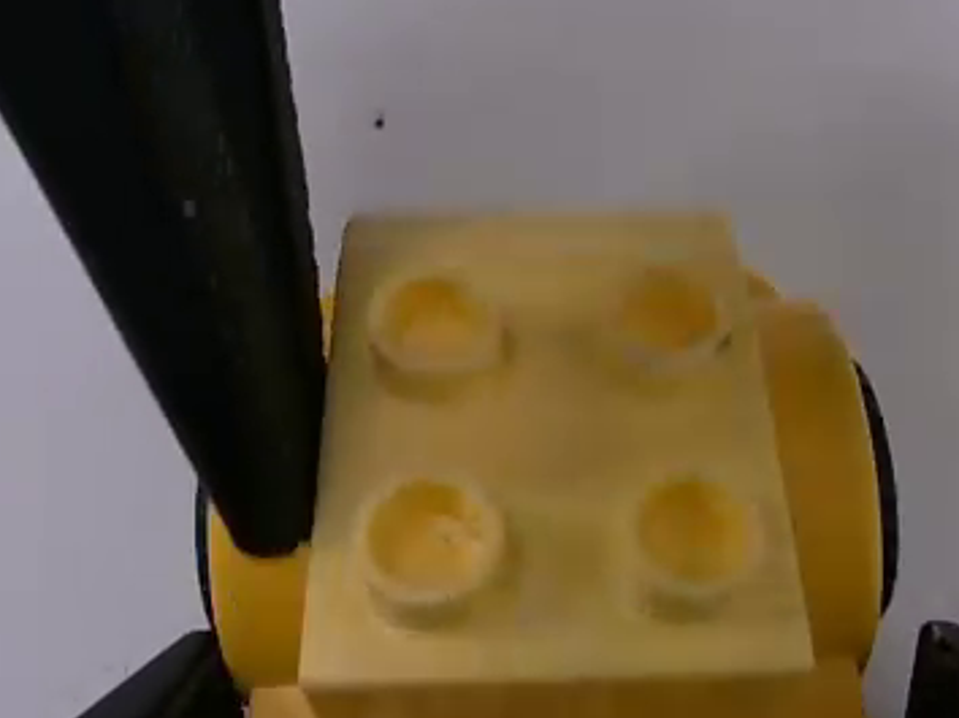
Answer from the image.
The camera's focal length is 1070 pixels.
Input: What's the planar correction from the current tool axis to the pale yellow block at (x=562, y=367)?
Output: Needs 0.1 cm left and 3.3 cm up to point at the pale yellow block at (x=562, y=367).
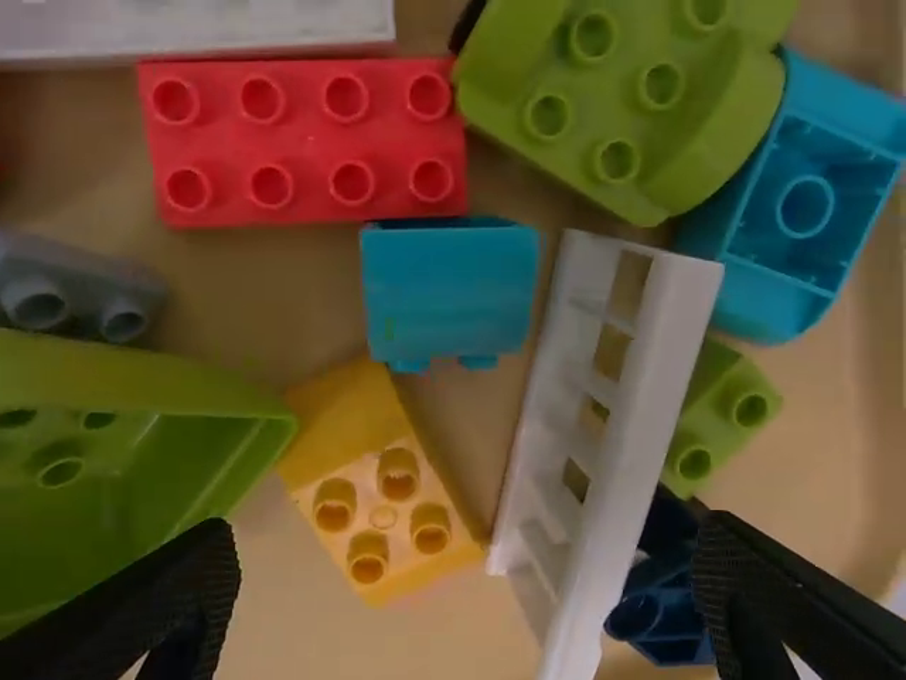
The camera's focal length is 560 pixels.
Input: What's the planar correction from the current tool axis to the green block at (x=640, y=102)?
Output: Needs 3.4 cm right and 6.8 cm up to point at the green block at (x=640, y=102).
